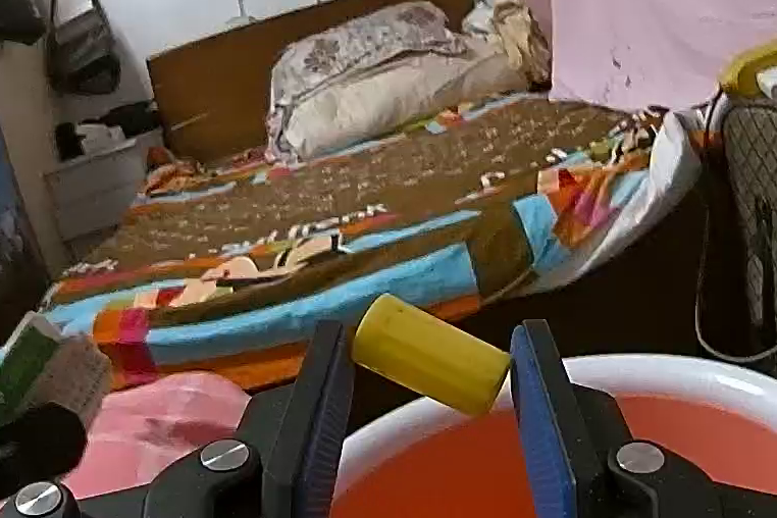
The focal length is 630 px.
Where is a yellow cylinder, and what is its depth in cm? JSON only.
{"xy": [430, 362], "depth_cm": 10.6}
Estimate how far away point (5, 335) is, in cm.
138.0
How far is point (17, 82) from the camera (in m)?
1.966
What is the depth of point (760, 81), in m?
0.676
